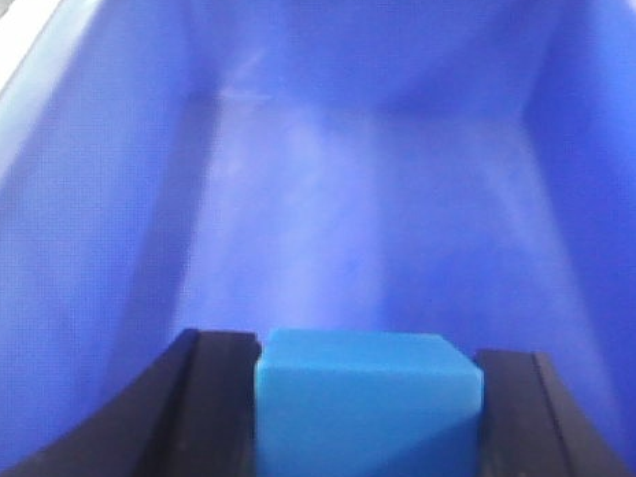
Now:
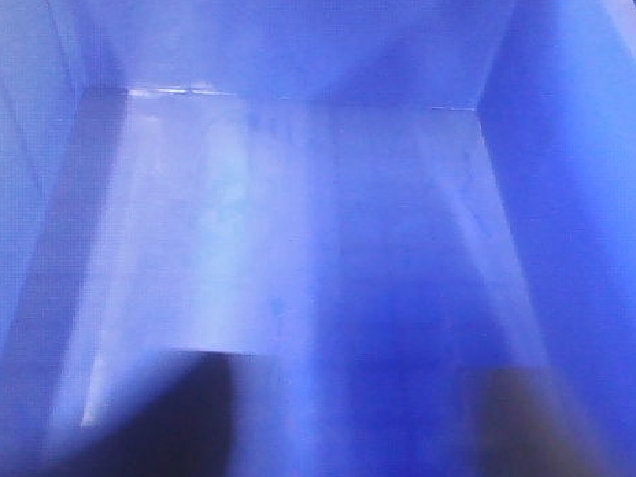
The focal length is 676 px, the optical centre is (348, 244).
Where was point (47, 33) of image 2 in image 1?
[165, 45]
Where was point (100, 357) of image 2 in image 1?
[207, 301]
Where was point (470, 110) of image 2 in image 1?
[516, 116]
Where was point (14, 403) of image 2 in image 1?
[140, 332]
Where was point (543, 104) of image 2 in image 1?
[581, 102]
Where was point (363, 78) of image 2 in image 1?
[423, 89]
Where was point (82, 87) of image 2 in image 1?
[185, 94]
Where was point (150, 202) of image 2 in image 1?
[242, 185]
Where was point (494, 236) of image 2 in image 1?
[538, 220]
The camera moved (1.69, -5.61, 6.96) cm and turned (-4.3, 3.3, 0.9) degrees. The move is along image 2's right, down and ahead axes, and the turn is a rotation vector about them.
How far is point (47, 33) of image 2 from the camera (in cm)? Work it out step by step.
In image 1: (165, 45)
Lens distortion: small
With the camera's turn undone = (165, 45) rotated by (4.3, -3.3, -0.9) degrees = (113, -12)
Disparity in x = 113 - 47 = 66 px
Pixels from centre = 113 - 348 = -235 px
Depth = (focal length × move right - pixels from centre × move ahead) / disparity = (676 × 1.69 - (-235) × 6.96) / 66 = (1142.44 - (-1635.6)) / 66 = 2778.04 / 66 = 42.1 cm
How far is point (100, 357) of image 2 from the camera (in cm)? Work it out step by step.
In image 1: (207, 301)
Lens distortion: small
With the camera's turn undone = (207, 301) rotated by (4.3, -3.3, -0.9) degrees = (167, 253)
Disparity in y = 253 - 357 = -104 px
Pixels from centre = 253 - 244 = 9 px
Depth = (focal length × move down - pixels from centre × move ahead) / disparity = (676 × (-5.61) - 9 × 6.96) / (-104) = (-3792.36 - 62.64) / (-104) = -3855 / (-104) = 37.1 cm
